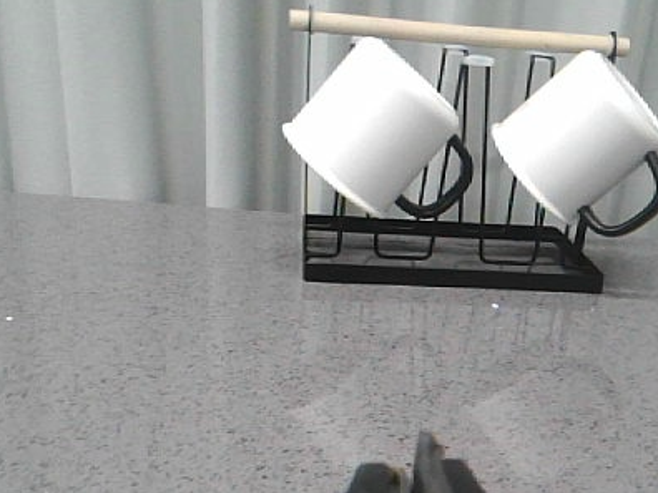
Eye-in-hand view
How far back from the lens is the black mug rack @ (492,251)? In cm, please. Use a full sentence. The estimated depth of the black mug rack @ (492,251) from the camera is 68.9 cm.
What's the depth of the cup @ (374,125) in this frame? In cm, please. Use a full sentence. Measured from the camera, the cup @ (374,125) is 52.9 cm away.
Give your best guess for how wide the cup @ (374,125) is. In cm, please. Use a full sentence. The cup @ (374,125) is roughly 12.4 cm across.
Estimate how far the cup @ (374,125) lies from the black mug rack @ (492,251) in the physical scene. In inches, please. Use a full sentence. In the real scene, the black mug rack @ (492,251) and the cup @ (374,125) are separated by 7.7 in, point to point.
